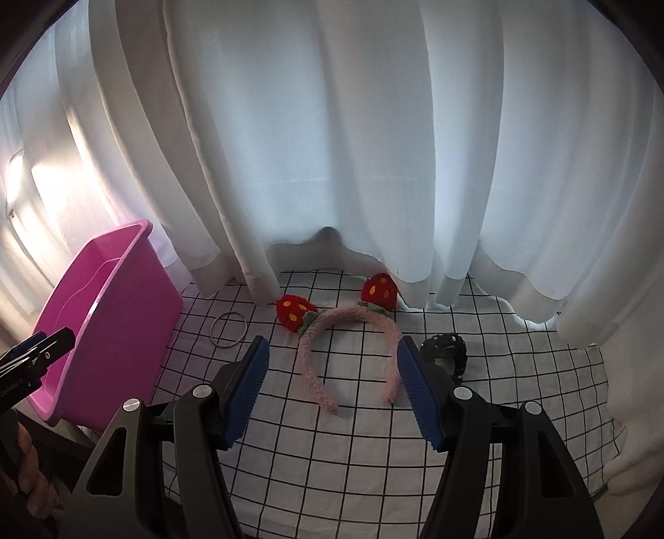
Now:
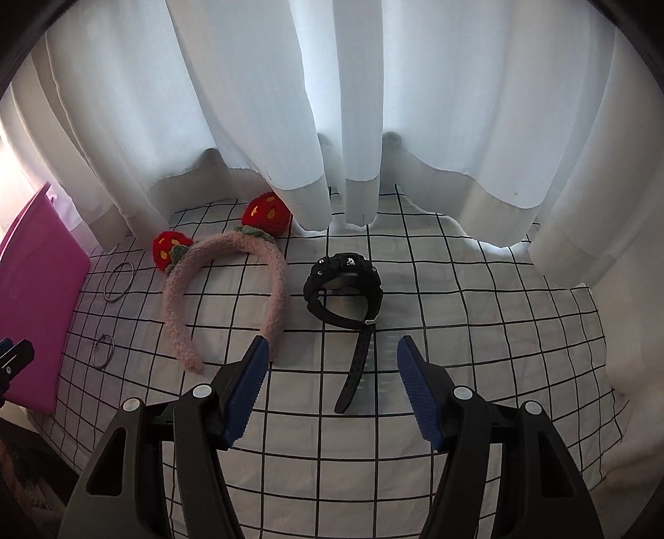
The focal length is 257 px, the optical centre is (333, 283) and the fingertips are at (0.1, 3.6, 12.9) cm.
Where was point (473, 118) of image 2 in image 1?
[533, 238]
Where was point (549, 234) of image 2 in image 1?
[571, 314]
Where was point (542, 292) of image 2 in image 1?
[564, 352]
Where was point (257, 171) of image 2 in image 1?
[378, 259]
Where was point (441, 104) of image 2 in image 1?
[515, 227]
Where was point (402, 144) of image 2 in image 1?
[480, 246]
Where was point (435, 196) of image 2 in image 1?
[497, 285]
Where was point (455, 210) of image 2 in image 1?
[509, 295]
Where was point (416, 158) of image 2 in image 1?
[489, 258]
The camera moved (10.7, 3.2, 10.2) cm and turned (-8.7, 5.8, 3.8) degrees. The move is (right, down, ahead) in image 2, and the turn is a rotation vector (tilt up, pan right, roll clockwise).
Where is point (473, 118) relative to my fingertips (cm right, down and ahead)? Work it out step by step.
In image 1: (533, 238)
Lens distortion: too large to triangulate
Estimated depth ≈ 16.8 cm
Right of the camera ≈ 12.4 cm
Down from the camera ≈ -14.7 cm
Offset = (right, down, depth) − fingertips = (12.4, -14.7, 16.8) − (0.1, 3.6, 12.9) = (12.3, -18.3, 3.9) cm
Between the fingers? no
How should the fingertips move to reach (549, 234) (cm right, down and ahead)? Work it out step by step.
In image 1: (571, 314)
Lens distortion: too large to triangulate
Estimated depth ≈ 20.3 cm
Right of the camera ≈ 23.7 cm
Down from the camera ≈ -5.3 cm
Offset = (right, down, depth) − fingertips = (23.7, -5.3, 20.3) − (0.1, 3.6, 12.9) = (23.6, -8.9, 7.4) cm
Between the fingers? no
